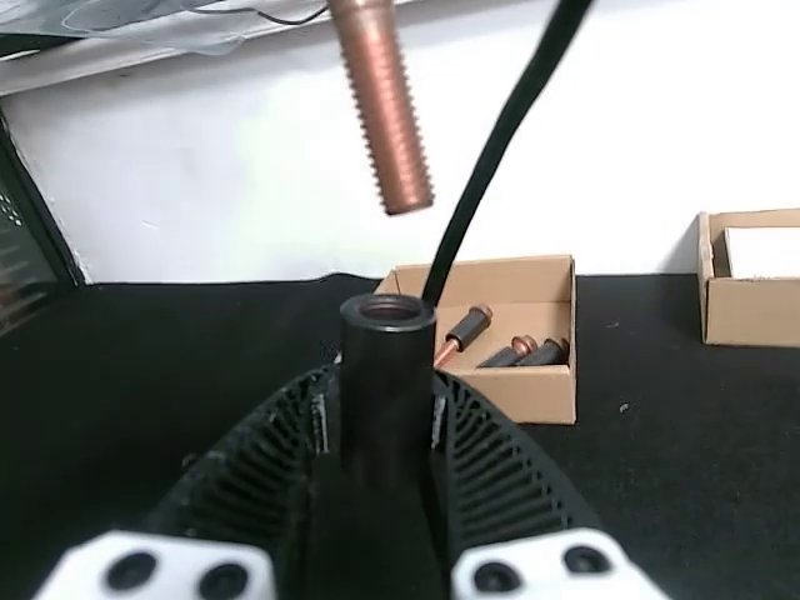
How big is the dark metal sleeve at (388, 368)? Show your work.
Actual span ≈ 3.9 cm
Edges: (388, 295), (388, 488)
Apparent span = 488 - 295 = 193 px
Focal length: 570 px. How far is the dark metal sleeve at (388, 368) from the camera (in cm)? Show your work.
Distance = focal length * actual span / apparent span = 570 * 3.9 / 193 = 11.5 cm
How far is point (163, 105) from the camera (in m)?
0.547
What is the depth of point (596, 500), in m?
0.294
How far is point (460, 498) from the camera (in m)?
0.090
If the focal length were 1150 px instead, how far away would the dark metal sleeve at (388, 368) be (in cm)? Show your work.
Distance = focal length * actual span / apparent span = 1150 * 3.9 / 193 = 23.2 cm
